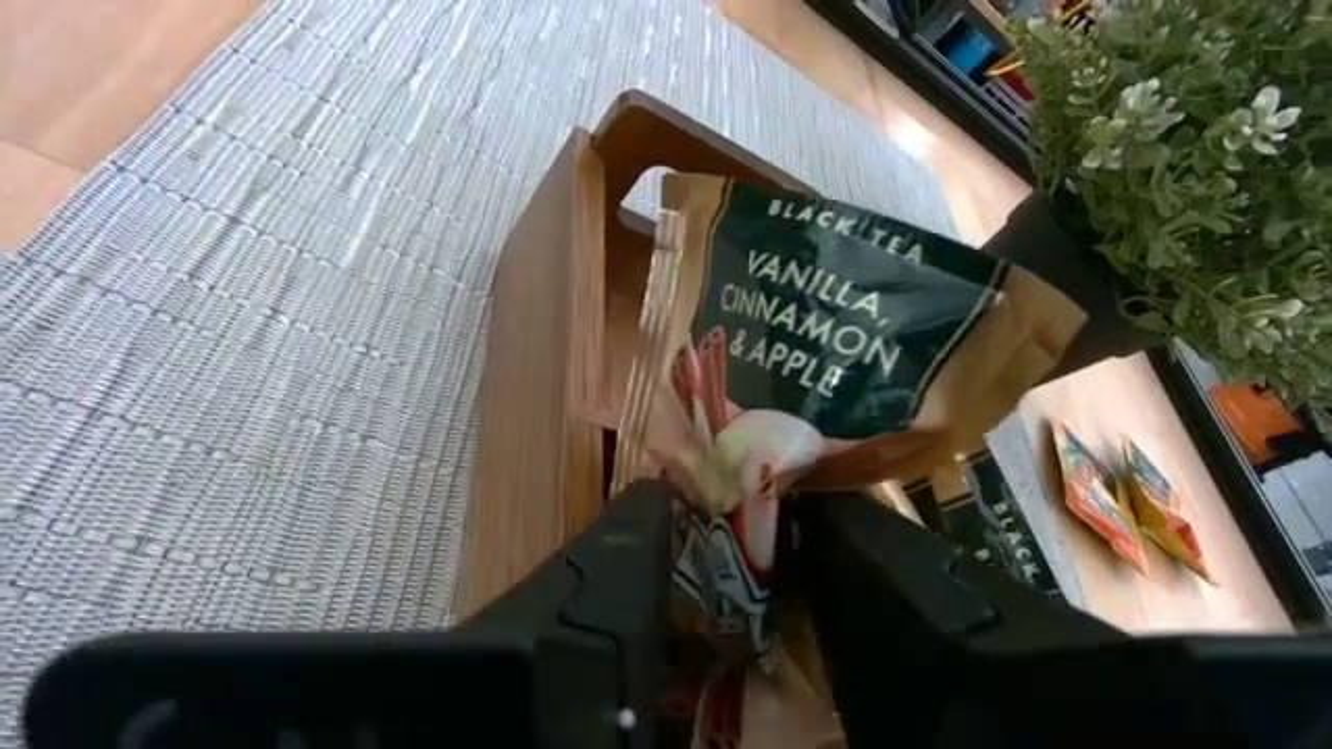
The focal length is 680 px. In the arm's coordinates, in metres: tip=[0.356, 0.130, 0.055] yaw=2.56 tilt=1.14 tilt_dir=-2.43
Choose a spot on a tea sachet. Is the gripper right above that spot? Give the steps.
Tea sachet: at (835, 331)
Going straight down, the gripper lands at: (734, 493)
Offset right in the picture ≈ -0.008 m, after correcting for the viewing angle (in raw pixels, the point is right of the landing spot)
Offset up in the picture ≈ 0.003 m
Picture right, in the arm's axes = (cos(yaw), sin(yaw)) = (cos(2.56), sin(2.56)) = (-0.836, 0.549)
Picture up, in the arm's axes = (-sin(yaw), cos(yaw)) = (-0.549, -0.836)
Move = offset right · picture right + offset up · picture up = -0.008 · (-0.836, 0.549) + 0.003 · (-0.549, -0.836) = (0.005, -0.007) m
Target = tip + move = (0.356, 0.130) + (0.005, -0.007) = (0.361, 0.123) m
Distance to move = √(0.005² + (-0.007)²) = 0.009 m
Lined up (within 0.02 m)? 0.009 < 0.02, so yes
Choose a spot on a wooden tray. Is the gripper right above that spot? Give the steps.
Wooden tray: at (546, 396)
Going straight down, the gripper lands at: (734, 493)
Offset right in the picture ≈ -0.026 m
Offset up in the picture ≈ 0.025 m
Picture right, in the arm's axes = (cos(yaw), sin(yaw)) = (cos(2.56), sin(2.56)) = (-0.836, 0.549)
Picture up, in the arm's axes = (-sin(yaw), cos(yaw)) = (-0.549, -0.836)
Move = offset right · picture right + offset up · picture up = -0.026 · (-0.836, 0.549) + 0.025 · (-0.549, -0.836) = (0.008, -0.035) m
Target = tip + move = (0.356, 0.130) + (0.008, -0.035) = (0.364, 0.095) m
Distance to move = √(0.008² + (-0.035)²) = 0.036 m
Lined up (within 0.02 m)? 0.036 ≥ 0.02, so no
